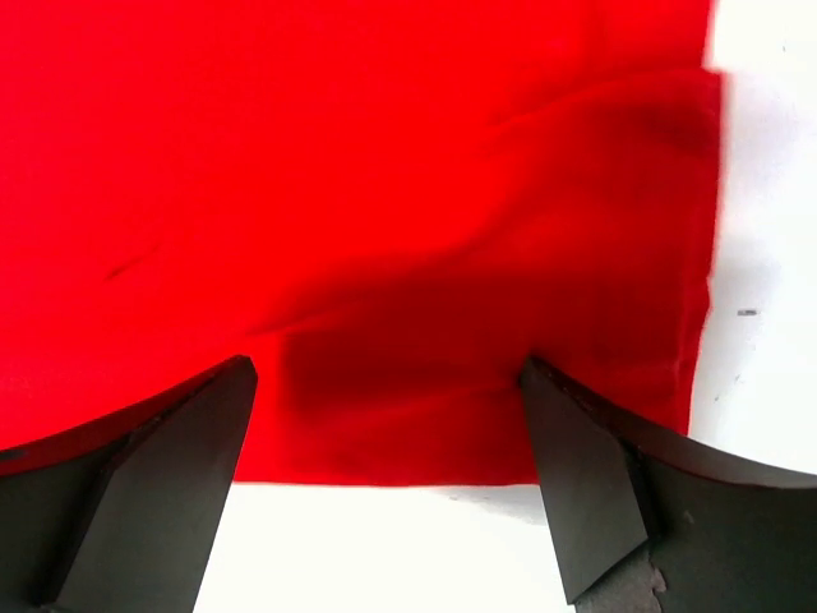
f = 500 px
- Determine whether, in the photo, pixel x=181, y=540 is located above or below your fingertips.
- below
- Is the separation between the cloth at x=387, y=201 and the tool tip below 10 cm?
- yes
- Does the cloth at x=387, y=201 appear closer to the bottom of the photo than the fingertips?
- no
